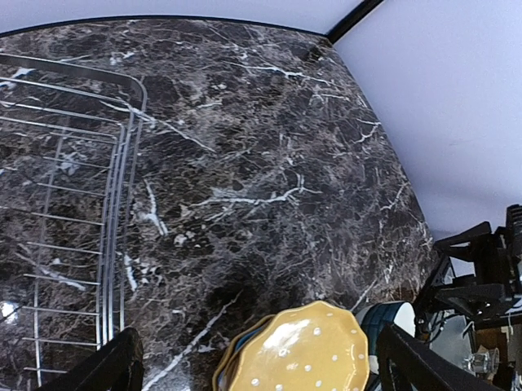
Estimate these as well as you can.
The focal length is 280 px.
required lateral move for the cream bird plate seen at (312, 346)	right
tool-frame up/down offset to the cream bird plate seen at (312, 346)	18.4 centimetres down
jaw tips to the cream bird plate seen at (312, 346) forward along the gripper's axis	12.7 centimetres
